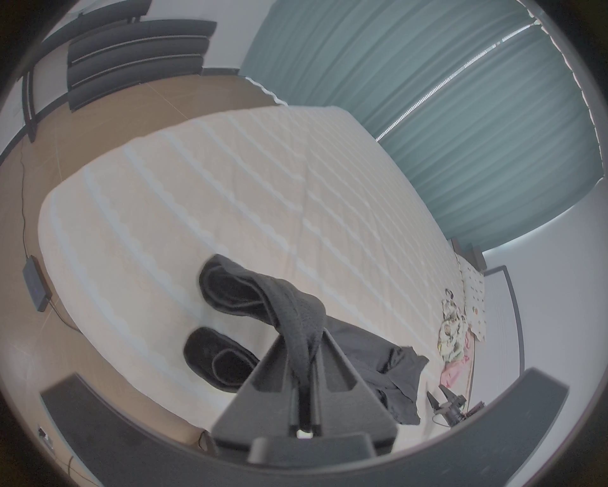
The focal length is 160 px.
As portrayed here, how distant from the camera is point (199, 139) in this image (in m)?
0.25

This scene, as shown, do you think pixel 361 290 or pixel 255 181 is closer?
pixel 255 181

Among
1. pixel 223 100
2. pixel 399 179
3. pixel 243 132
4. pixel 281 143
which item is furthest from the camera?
pixel 223 100

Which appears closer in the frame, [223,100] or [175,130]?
[175,130]

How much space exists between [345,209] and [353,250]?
11.3 cm

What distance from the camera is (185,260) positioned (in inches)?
6.97

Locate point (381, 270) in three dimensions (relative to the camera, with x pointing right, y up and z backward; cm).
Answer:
(19.8, -6.8, -39.5)

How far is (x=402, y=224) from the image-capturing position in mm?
597

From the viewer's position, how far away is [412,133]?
1.05m

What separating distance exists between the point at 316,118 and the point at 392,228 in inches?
21.21

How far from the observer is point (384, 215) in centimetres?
52.7

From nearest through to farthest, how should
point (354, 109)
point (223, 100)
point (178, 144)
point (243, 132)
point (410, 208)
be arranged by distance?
point (178, 144), point (243, 132), point (410, 208), point (223, 100), point (354, 109)

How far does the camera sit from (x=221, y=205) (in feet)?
0.76

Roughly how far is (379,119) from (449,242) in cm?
147.9

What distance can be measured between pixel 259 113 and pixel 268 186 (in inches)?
11.18

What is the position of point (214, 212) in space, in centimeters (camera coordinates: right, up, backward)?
(-13.0, 4.6, -22.1)

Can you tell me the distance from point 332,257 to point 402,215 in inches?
19.86

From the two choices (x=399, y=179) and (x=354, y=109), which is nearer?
(x=399, y=179)

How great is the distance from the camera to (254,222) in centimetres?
25.4

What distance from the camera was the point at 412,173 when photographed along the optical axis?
127.1cm

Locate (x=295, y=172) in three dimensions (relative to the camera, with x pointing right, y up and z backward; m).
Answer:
(-0.019, 0.164, -0.356)

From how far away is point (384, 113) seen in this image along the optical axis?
41.77 inches

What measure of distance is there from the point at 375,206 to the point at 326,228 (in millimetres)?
272
